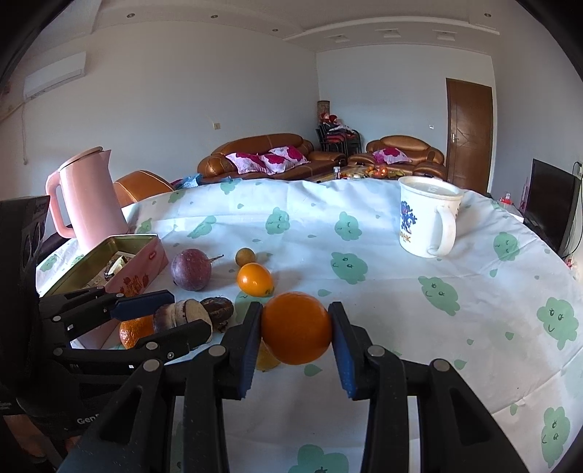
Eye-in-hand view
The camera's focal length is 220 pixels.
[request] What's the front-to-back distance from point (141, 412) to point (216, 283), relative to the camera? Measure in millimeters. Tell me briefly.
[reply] About 220 mm further away.
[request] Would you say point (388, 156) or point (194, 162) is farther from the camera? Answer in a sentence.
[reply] It would be point (388, 156).
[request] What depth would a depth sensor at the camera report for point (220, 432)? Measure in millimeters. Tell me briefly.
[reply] 43 mm, roughly.
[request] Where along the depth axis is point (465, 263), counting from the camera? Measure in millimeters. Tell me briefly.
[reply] 244 mm or so.
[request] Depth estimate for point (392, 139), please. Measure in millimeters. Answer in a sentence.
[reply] The camera is 3165 mm from point (392, 139).
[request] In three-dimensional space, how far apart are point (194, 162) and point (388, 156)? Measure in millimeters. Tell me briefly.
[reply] Around 2705 mm, point to point.
